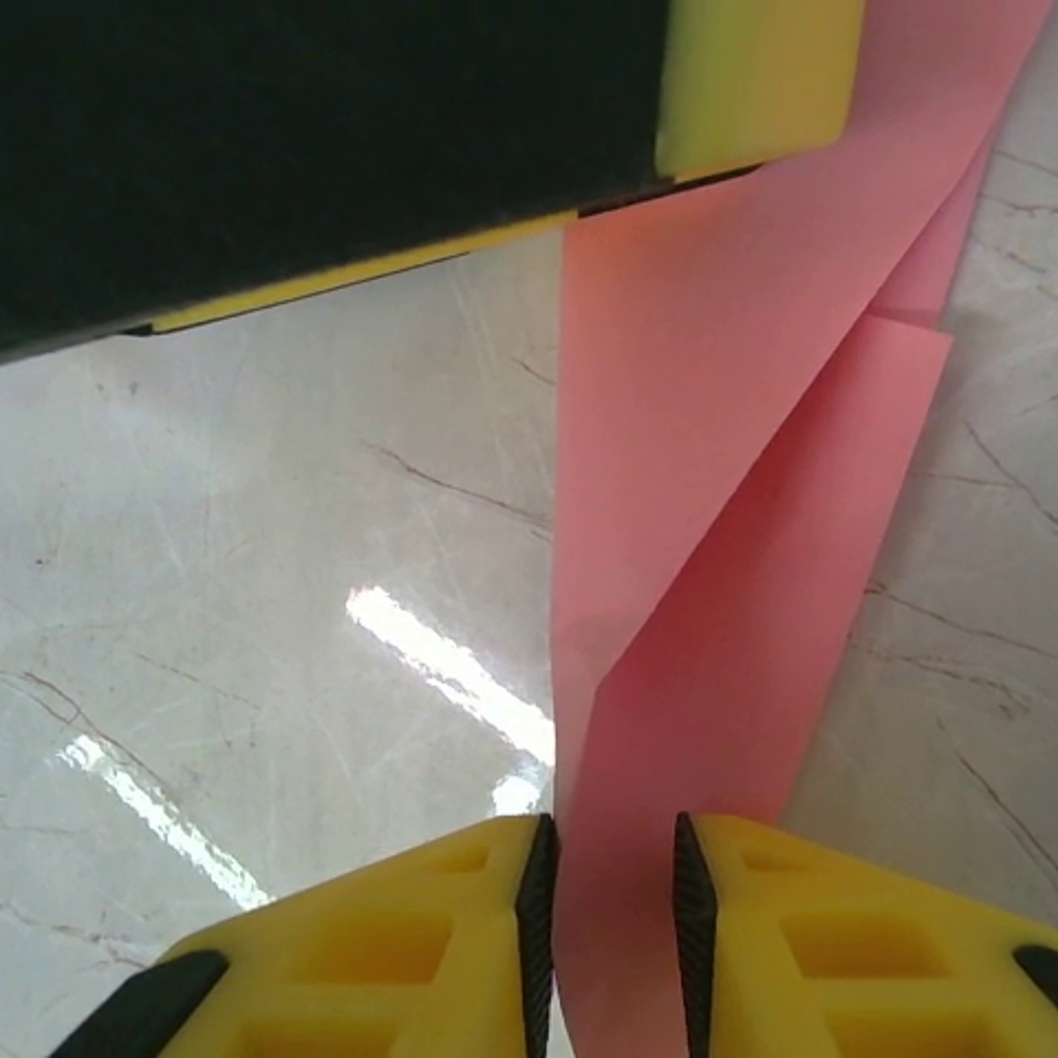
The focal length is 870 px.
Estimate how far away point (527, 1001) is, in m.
0.07
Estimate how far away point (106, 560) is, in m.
0.13
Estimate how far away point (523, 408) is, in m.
0.10
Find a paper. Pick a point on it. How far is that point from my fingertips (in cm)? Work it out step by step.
Where the fingertips would meet: pixel (614, 858), depth ≈ 9.3 cm
Paper: pixel (735, 439), depth ≈ 9.4 cm
Ahead = object depth − fingertip depth = 9.4 − 9.3 = 0.1 cm
Right of the fingertips ≈ 1.3 cm
Down from the fingertips ≈ -4.5 cm
Straight-line distance = √(ahead² + right² + down²) = √(0.1² + 1.3² + (-4.5)²) = 4.7 cm
